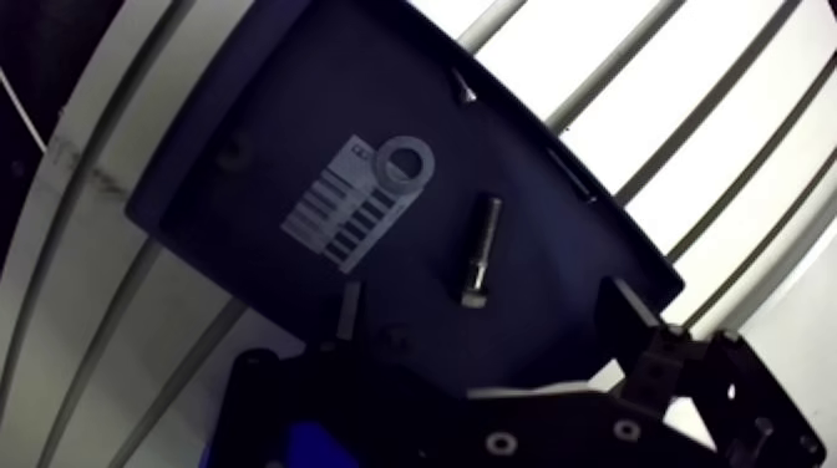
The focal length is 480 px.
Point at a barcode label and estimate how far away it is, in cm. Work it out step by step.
Pixel: (346, 212)
Opposite edges: (314, 251), (377, 175)
Size in pixels = √((377 − 314)² + (251 − 175)²) = 99 px
Real size ≈ 4.2 cm
Distance = focal length × real size / size in pixels = 480 × 4.2 / 99 = 20.4 cm
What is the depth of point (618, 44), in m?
0.17
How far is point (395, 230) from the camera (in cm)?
19.8
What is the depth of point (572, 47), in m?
0.17
